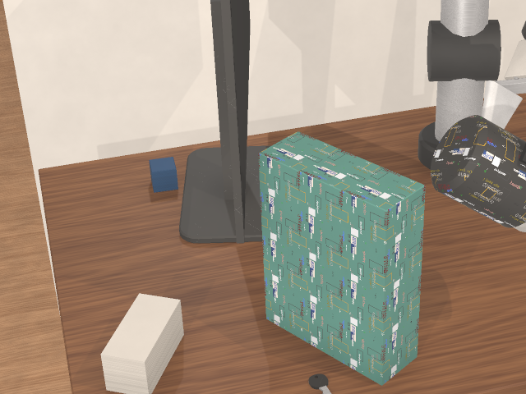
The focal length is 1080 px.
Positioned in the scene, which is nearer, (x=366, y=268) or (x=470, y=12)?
(x=366, y=268)

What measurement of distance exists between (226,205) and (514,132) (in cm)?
43.7

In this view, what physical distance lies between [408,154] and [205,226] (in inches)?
12.66

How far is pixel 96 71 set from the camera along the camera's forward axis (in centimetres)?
167.5

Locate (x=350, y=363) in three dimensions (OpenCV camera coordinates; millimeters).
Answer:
(90, 171, 1108)

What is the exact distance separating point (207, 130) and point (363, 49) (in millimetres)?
290

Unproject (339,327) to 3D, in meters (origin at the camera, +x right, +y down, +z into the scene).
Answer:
(0.078, 0.132, 1.095)

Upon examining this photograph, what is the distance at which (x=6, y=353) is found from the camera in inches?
85.74

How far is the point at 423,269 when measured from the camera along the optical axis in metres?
1.249

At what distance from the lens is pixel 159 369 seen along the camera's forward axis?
110.7 cm

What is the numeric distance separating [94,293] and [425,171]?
0.475 metres

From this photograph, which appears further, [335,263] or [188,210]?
[188,210]

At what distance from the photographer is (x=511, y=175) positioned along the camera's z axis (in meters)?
1.003

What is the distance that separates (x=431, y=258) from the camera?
1268 millimetres

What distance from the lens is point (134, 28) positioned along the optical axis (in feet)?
5.423

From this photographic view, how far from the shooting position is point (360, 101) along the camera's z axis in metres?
1.822

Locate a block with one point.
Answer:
(142,345)

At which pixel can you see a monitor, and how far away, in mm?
(205, 163), 1452 mm

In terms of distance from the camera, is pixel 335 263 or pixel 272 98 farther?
pixel 272 98
